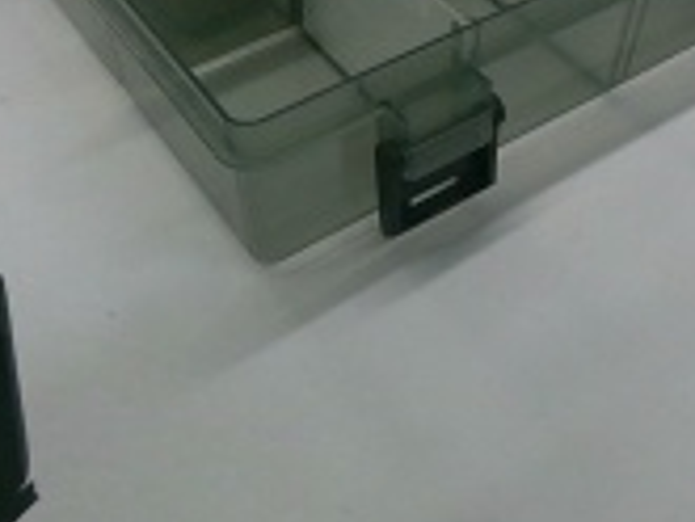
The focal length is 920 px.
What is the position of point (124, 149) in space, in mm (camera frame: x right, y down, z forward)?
(-51, -26, 211)

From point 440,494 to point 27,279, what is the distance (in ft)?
0.307

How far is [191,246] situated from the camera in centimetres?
19.3

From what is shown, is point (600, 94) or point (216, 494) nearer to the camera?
point (216, 494)

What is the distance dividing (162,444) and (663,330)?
9.7 cm

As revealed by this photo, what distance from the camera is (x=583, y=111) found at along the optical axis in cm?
21.4

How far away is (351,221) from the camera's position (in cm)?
18.9

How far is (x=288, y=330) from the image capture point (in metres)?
0.179

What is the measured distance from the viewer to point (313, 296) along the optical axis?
18.4cm

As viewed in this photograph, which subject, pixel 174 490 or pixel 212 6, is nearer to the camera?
pixel 174 490

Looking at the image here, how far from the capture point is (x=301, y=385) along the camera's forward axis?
0.563 ft

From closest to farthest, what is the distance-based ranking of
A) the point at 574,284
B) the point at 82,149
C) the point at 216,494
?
the point at 216,494, the point at 574,284, the point at 82,149

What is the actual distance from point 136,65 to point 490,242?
0.083m

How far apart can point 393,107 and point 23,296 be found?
3.30 inches

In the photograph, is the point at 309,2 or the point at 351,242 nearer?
the point at 351,242

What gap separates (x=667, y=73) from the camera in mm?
222

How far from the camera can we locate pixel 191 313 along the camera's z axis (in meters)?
0.182

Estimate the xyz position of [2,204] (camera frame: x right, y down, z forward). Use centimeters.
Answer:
(-7.5, -1.2, 20.1)

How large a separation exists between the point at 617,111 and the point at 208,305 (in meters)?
0.106

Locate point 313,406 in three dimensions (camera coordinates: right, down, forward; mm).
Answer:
(-6, 26, 169)

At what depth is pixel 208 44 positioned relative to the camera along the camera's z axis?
0.728ft

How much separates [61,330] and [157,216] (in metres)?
0.032

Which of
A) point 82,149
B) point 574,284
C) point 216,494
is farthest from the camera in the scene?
point 82,149
